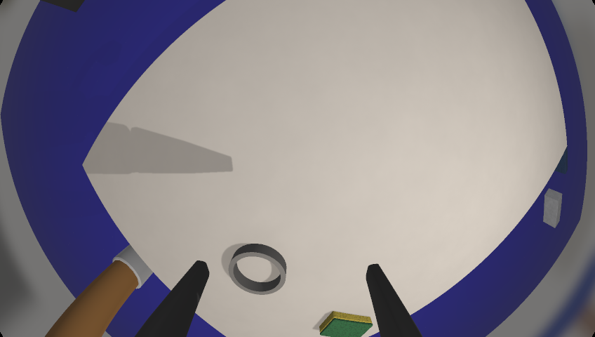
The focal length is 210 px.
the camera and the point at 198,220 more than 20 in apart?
no

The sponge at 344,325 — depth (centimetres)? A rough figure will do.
Depth: 33 cm.

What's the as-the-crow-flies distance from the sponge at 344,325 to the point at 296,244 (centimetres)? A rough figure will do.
Approximately 21 cm.

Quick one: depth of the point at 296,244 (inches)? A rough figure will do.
12 in.

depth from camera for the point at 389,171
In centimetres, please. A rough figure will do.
I'd say 28 cm.

